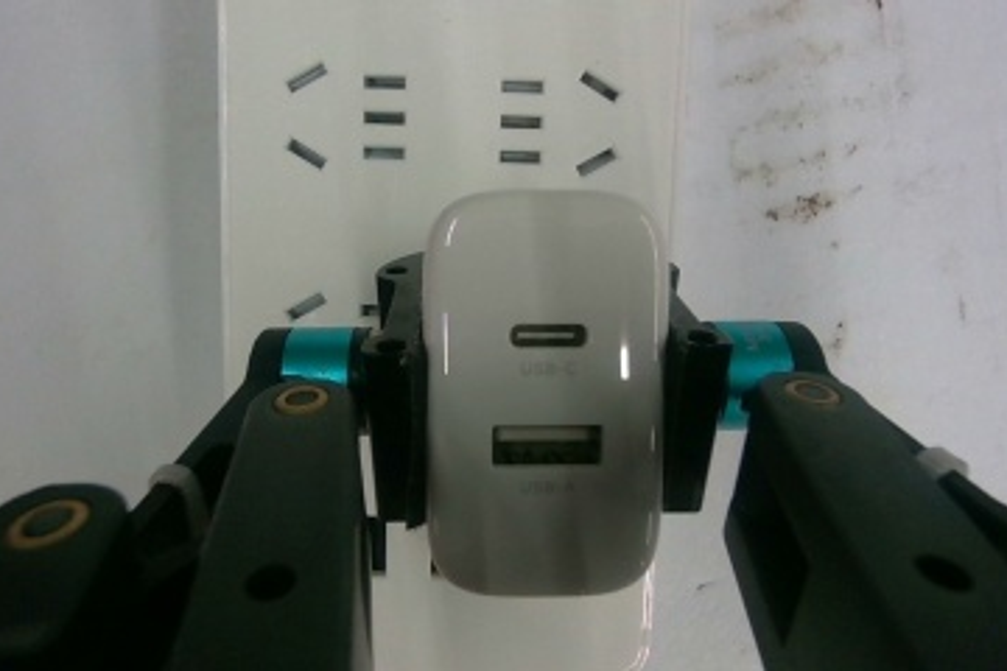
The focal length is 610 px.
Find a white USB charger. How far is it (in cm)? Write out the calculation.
Position in the image: (544, 420)
Edge pixels: (544, 191), (544, 594)
Apparent size = 594 - 191 = 403 px
Physical size ≈ 5.0 cm
Depth = focal length · physical size / apparent size = 610 · 5.0 / 403 = 7.6 cm
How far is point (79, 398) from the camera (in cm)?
14.8
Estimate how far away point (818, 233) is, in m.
0.144
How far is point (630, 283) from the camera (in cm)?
7.2
